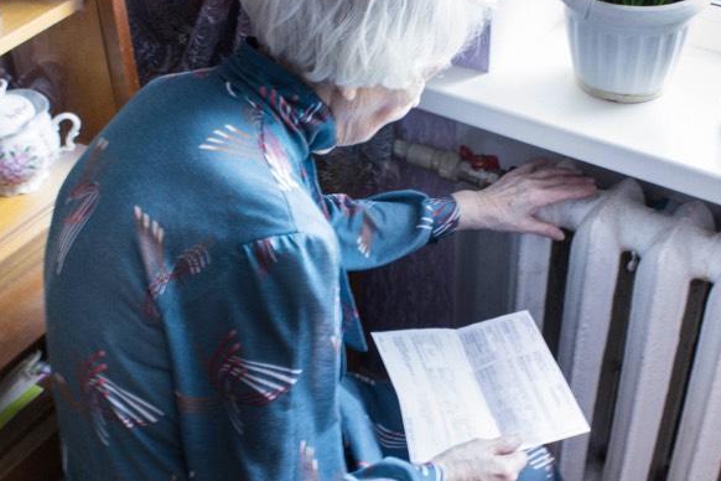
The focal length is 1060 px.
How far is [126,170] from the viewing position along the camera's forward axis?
1072 mm

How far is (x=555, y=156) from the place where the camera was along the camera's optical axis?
1.52m

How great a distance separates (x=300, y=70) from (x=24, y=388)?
0.67 meters

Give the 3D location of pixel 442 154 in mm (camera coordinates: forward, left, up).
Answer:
(1579, -122, 128)

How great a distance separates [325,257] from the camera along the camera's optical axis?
1060 millimetres

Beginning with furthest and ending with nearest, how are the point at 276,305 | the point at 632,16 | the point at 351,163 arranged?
the point at 351,163, the point at 632,16, the point at 276,305

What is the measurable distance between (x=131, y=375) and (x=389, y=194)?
50 centimetres

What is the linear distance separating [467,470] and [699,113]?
549 millimetres

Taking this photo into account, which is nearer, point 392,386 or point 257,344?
point 257,344

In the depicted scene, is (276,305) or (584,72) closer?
(276,305)

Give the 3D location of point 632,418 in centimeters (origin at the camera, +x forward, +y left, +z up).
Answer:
(150, -38, -25)

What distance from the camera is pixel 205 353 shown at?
106 centimetres

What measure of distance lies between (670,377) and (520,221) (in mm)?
335

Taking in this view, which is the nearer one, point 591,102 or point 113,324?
point 113,324

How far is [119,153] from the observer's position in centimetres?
109

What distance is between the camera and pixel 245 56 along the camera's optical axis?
1137mm

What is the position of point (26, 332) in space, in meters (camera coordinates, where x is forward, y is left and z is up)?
(1.42, 0.45, -0.12)

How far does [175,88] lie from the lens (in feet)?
3.73

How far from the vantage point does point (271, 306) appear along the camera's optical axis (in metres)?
1.04

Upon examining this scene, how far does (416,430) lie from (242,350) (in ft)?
1.25

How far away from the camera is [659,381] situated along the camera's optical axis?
1450mm

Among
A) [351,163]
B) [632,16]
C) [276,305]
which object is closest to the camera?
[276,305]

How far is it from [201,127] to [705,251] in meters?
0.64
